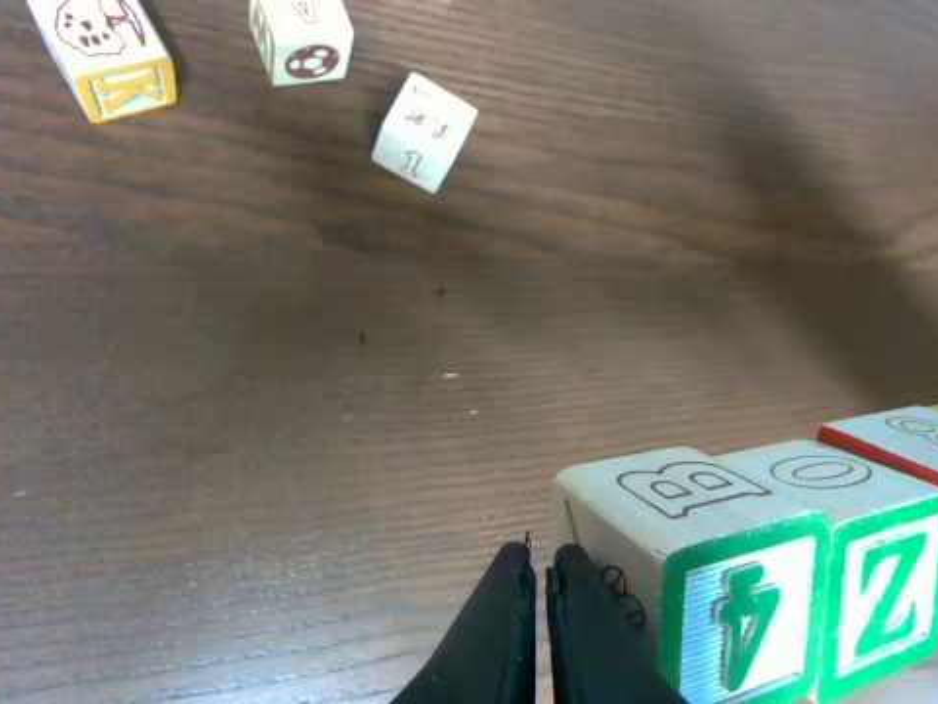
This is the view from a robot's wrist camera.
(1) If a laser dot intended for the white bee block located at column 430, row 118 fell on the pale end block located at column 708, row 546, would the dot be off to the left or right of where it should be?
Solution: Right.
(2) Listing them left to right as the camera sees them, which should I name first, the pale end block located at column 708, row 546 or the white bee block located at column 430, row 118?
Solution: The white bee block.
